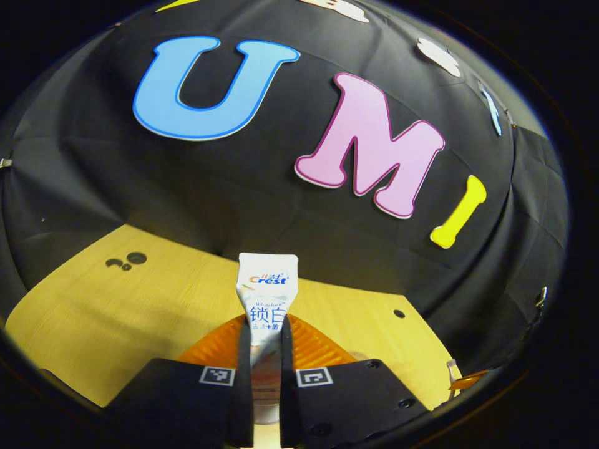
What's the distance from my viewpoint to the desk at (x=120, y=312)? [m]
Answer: 0.214 m.
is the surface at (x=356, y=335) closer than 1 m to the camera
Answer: Yes.
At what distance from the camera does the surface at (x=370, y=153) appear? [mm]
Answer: 397 mm.
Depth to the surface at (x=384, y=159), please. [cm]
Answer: 40.6 cm.
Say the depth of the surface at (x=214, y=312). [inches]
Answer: 13.5 in.
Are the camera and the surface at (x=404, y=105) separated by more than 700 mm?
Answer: No.
